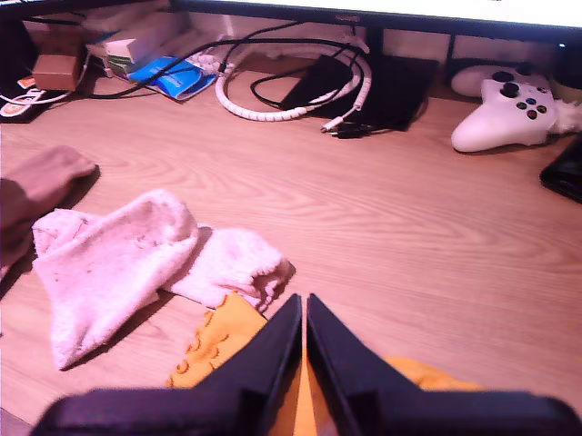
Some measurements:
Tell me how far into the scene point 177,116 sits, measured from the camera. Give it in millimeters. 589 mm
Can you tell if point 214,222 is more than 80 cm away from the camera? no
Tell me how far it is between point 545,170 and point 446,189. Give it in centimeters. 9.6 cm
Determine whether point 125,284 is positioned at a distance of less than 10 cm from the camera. no
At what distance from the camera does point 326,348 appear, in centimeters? 9.4 cm
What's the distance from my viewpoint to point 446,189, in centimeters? 43.2 cm
